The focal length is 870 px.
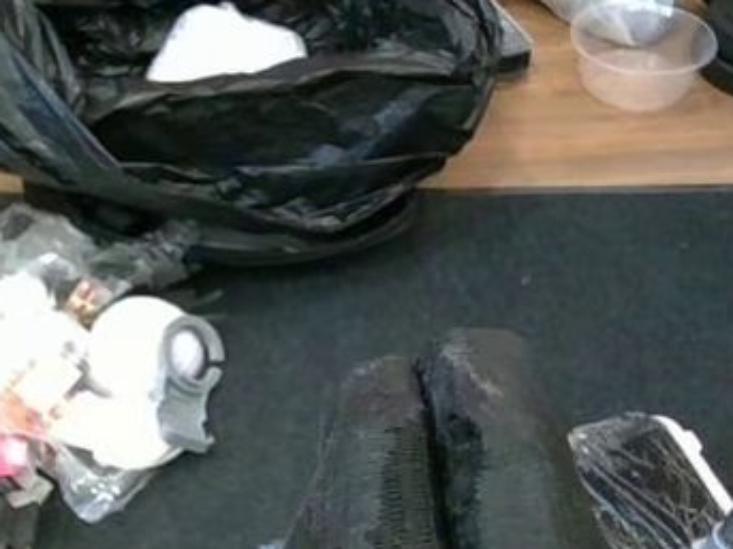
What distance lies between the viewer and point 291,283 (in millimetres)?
842

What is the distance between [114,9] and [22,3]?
18.2cm

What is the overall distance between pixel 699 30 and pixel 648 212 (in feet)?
1.025

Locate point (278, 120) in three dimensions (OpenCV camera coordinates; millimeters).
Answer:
(-76, -137, 764)

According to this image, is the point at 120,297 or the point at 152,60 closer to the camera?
the point at 120,297

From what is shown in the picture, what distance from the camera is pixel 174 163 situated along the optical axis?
2.551 ft

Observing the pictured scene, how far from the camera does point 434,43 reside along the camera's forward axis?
782 millimetres

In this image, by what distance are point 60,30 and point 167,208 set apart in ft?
0.865

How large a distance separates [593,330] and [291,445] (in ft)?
0.966

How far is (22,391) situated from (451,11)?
1.585 ft

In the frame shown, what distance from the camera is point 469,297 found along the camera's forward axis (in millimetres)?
828

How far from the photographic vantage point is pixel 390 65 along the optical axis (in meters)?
0.739

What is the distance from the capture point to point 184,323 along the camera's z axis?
77.2cm

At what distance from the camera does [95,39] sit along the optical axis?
0.914m

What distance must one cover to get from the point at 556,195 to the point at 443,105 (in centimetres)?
21.9

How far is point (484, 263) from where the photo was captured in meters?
0.859

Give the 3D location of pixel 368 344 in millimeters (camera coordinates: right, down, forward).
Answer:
(3, 63, 791)

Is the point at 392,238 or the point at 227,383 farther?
the point at 392,238

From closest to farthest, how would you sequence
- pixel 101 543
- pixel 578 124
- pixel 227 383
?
pixel 101 543, pixel 227 383, pixel 578 124

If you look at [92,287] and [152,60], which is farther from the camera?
[152,60]

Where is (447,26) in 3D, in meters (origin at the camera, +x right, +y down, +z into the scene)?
(0.074, -0.223, 0.768)

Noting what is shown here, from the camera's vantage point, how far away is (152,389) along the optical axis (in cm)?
73.1

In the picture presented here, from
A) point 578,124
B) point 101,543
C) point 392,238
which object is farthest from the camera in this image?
point 578,124
